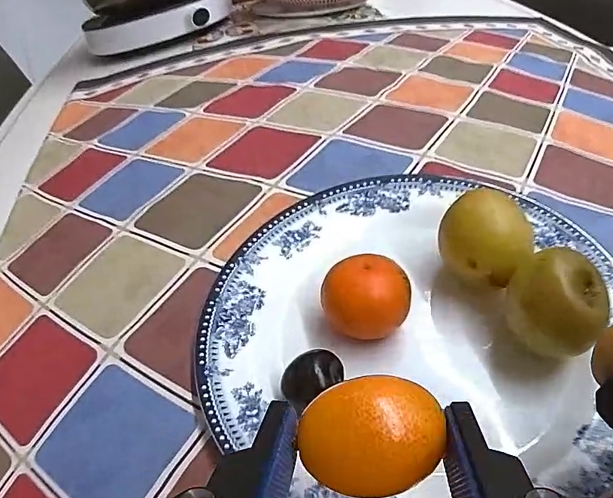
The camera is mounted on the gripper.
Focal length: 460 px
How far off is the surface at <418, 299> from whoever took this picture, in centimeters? Somewhere near 22.1 cm.
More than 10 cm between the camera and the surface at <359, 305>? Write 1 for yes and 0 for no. 1
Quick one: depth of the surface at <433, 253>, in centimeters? The depth is 24.1 cm.
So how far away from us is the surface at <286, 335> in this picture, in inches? The camera is 8.3 in from the surface at <286, 335>.
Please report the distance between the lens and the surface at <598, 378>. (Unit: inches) The camera is 4.8 in from the surface at <598, 378>.
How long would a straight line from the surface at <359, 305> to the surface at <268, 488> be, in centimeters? Straight line: 11.3 cm.
